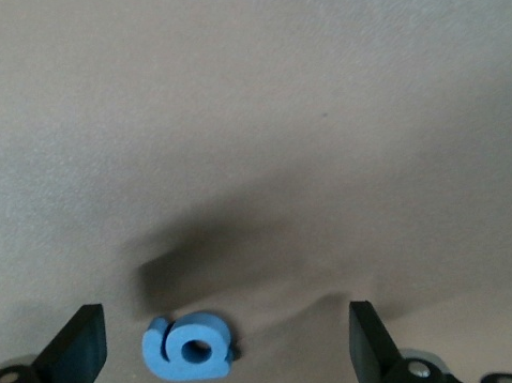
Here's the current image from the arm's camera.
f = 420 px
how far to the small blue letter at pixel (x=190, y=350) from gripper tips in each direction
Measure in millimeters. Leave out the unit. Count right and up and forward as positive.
(-15, -16, -3)
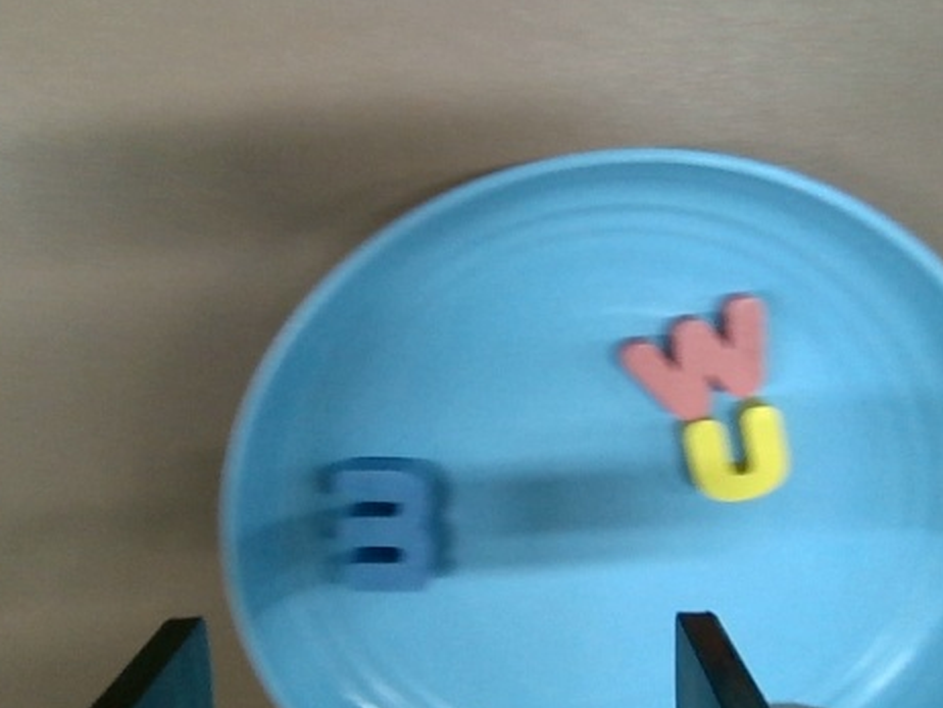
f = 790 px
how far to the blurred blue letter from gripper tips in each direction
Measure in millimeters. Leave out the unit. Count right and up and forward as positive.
(-18, 5, 45)
